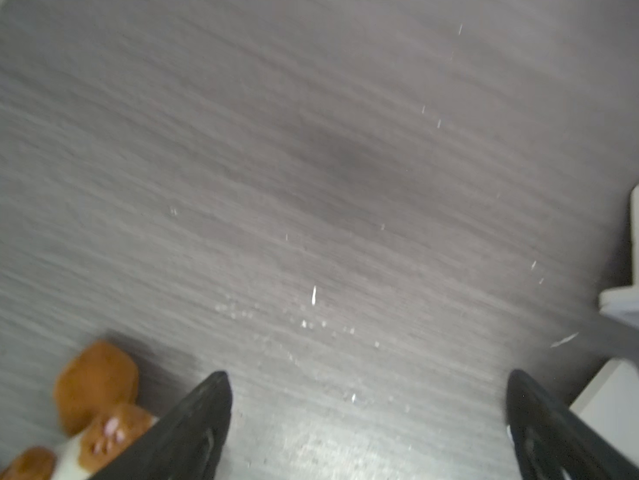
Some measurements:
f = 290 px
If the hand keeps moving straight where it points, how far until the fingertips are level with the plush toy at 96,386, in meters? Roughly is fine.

0.04m

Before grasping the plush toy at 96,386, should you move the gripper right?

no

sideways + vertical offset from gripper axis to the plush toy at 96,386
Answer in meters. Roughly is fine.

0.14m to the left / 0.05m down

